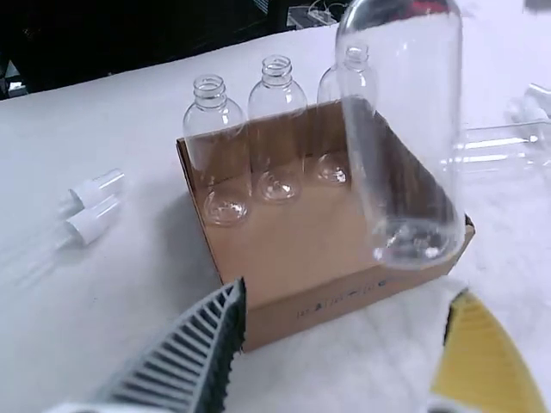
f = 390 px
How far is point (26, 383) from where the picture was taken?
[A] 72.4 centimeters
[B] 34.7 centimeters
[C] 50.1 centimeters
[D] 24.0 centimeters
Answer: D
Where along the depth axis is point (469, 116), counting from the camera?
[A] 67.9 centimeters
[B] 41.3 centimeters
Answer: B
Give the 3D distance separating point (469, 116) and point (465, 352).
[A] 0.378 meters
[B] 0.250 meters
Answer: A
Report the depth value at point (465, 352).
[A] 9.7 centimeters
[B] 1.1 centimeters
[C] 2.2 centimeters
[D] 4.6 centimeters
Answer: A
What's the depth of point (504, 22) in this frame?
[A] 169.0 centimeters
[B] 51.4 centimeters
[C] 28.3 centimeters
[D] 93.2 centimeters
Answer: B
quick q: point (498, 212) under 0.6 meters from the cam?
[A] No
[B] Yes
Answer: B
